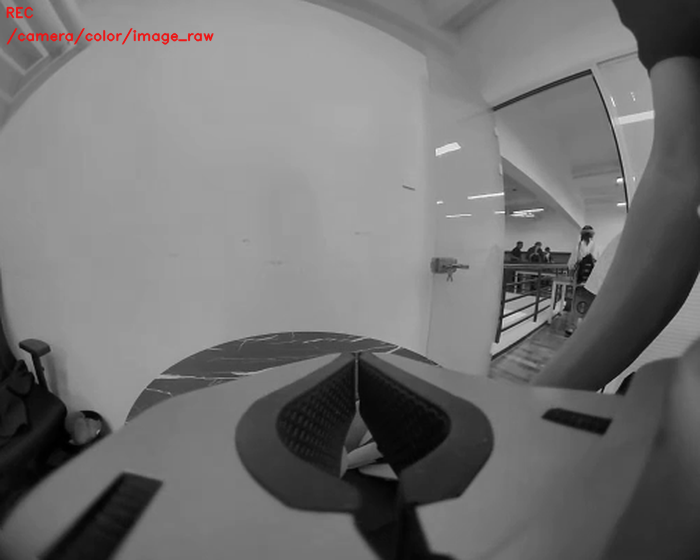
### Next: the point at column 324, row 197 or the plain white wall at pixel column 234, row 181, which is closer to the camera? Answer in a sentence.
The plain white wall at pixel column 234, row 181 sits closer.

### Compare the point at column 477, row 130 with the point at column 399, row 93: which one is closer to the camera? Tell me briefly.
The point at column 399, row 93.

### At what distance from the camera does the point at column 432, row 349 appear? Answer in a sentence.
The camera is 43.7 in from the point at column 432, row 349.

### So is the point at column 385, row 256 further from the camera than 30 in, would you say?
yes

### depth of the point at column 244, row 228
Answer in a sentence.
It's about 28.6 in away.

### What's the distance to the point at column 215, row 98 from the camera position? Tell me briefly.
Depth: 22.3 in.

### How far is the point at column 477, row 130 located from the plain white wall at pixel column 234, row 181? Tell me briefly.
Straight line: 58.0 in.

